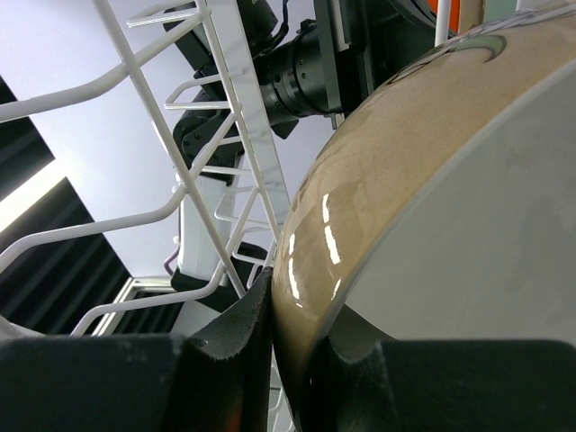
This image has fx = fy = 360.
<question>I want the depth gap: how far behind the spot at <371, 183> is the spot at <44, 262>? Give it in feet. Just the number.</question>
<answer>6.4</answer>
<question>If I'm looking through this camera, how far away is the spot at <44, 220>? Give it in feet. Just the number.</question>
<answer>6.6</answer>
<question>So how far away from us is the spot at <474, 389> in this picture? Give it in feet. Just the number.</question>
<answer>0.1</answer>
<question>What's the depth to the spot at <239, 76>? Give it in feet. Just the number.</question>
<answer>0.6</answer>
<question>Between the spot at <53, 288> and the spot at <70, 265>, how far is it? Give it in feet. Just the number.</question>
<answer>0.7</answer>
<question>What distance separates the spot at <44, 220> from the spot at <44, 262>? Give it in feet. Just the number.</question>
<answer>0.8</answer>
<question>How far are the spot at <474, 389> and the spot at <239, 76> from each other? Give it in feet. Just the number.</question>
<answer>0.6</answer>
